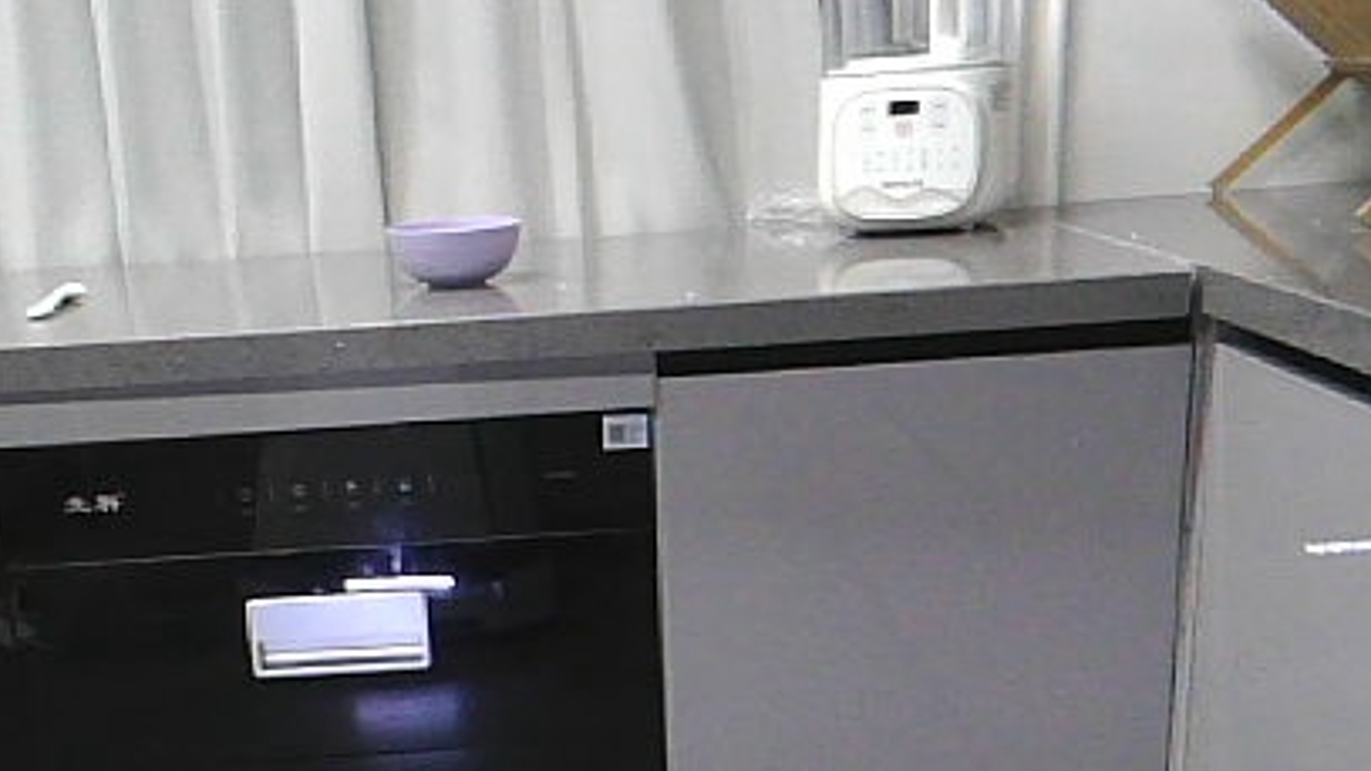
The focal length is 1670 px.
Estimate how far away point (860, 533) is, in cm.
148.7
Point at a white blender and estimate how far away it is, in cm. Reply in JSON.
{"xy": [917, 149], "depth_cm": 171.7}
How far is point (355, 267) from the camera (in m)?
1.818
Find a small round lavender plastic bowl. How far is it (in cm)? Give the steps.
Pixel: (466, 250)
Endpoints: (396, 256), (514, 248)
Size in the image = √((514 − 396)² + (256 − 248)²) = 118 px
Real size ≈ 11.2 cm
Distance = focal length × real size ÷ size in the image = 1670 × 11.2 ÷ 118 = 158.5 cm
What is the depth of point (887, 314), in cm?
141.1
